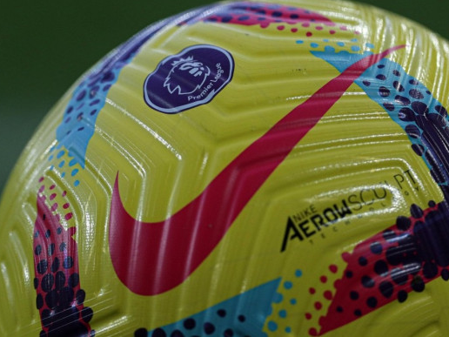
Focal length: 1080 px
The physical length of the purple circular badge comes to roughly 0.036 metres.
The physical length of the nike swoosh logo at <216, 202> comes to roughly 0.125 metres.
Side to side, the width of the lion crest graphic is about 0.018 metres.
